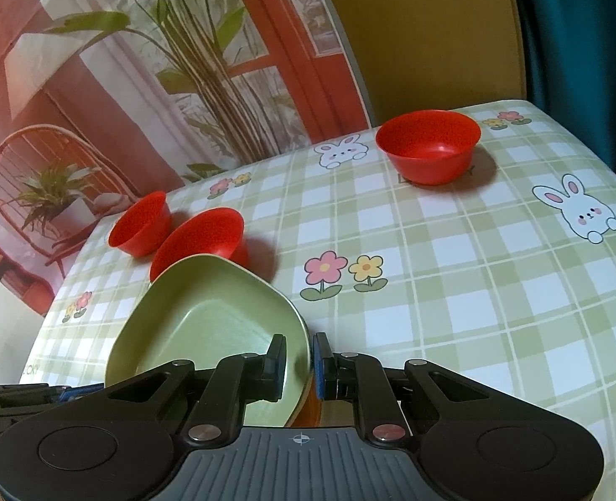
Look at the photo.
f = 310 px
(1) From the camera, how far is the spot at (194,275) in cm? A rough figure will do.
Solution: approximately 22 centimeters
(2) Roughly how far is the spot at (438,14) from the spot at (476,350) in the actual scene in cm? A rough figure will do.
Solution: approximately 48 centimeters
(3) Can you tell me which is farther away, the spot at (280,263) or the spot at (234,435)?
Solution: the spot at (280,263)
(4) Of the spot at (476,350) and the spot at (107,334), which one is farther from the camera?
Solution: the spot at (107,334)
(5) how far is the spot at (489,318) from the spot at (107,334) in real life
Answer in cm. A rough figure will do.
Solution: approximately 43 centimeters
